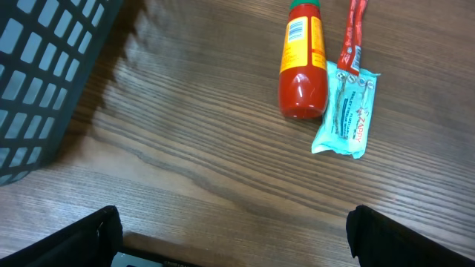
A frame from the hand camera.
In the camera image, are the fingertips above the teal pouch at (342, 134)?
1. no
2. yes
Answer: 1
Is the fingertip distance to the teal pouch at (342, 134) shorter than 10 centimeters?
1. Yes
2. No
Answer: 2
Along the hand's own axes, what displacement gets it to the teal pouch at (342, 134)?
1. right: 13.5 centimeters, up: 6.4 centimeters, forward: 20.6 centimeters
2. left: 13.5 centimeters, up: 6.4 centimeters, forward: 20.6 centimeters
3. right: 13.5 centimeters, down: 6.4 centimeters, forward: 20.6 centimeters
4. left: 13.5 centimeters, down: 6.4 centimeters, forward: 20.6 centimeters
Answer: 3
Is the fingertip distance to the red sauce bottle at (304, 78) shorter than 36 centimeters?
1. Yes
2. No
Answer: 1
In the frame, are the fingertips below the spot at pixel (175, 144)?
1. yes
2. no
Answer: 1
